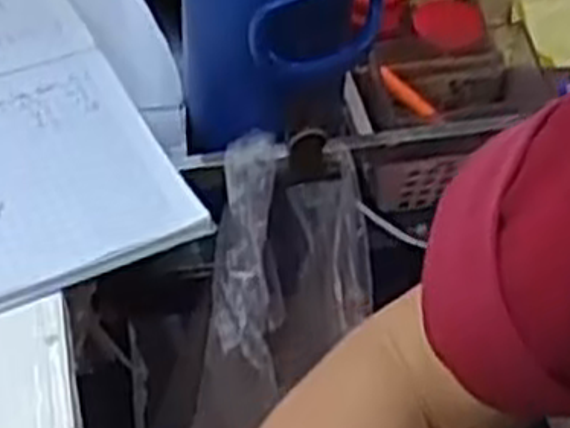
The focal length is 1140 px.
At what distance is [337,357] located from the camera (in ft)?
1.363

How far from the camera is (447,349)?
1.218 feet

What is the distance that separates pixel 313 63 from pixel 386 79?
0.124 m

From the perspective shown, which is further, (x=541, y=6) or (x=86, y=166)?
(x=541, y=6)

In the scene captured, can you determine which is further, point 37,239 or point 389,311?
point 37,239

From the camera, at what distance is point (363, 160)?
68.6 cm

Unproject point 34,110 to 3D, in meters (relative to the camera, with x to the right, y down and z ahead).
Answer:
(-0.147, -0.061, 0.660)

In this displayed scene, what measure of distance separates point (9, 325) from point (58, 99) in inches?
6.29

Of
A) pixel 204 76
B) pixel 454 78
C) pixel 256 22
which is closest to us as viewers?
pixel 256 22

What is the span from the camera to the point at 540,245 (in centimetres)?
34.2

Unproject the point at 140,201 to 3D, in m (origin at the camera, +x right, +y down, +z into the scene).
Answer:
(-0.078, -0.007, 0.612)

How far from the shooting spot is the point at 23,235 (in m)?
0.594

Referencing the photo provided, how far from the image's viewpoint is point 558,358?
353 millimetres

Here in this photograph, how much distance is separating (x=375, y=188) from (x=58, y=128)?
0.676ft

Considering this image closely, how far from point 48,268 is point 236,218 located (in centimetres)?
12.2

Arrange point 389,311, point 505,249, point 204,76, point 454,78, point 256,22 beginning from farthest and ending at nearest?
point 454,78, point 204,76, point 256,22, point 389,311, point 505,249

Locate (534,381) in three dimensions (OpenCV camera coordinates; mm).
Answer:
(78, 52, 362)

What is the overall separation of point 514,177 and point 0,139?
36.5cm

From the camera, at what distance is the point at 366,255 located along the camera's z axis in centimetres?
69.0

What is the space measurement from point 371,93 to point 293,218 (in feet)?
0.337

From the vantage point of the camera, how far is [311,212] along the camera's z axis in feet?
2.289

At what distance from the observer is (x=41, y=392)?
53.7cm

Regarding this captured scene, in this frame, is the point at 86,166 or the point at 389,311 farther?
the point at 86,166
